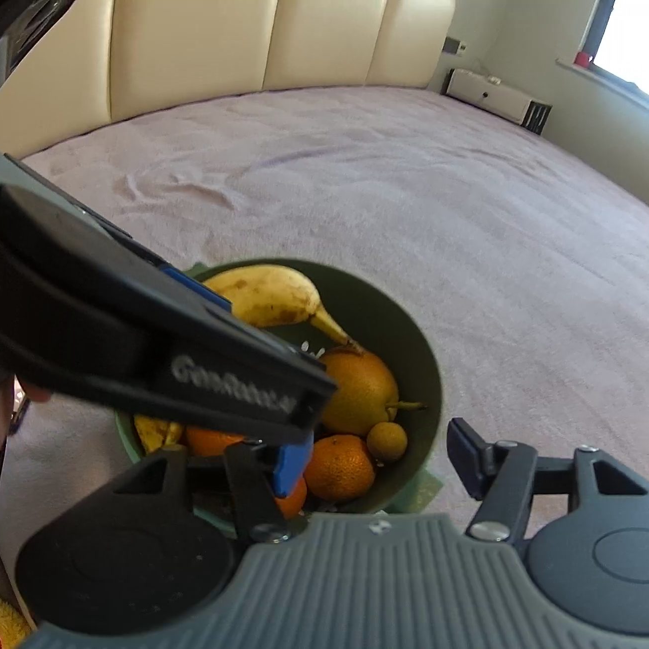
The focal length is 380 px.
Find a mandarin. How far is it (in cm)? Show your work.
Location: (338, 466)
Opposite edges: (305, 481), (370, 456)
Size in the image = √((370 − 305)² + (481 − 456)²) = 70 px
Physical size ≈ 4.3 cm
Depth = focal length × physical size / size in the image = 380 × 4.3 / 70 = 23.3 cm
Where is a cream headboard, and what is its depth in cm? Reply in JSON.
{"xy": [266, 45], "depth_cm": 77.3}
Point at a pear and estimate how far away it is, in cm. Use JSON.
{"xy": [359, 394], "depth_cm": 23.0}
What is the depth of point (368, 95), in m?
1.08
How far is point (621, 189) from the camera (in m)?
1.13
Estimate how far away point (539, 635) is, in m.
0.03
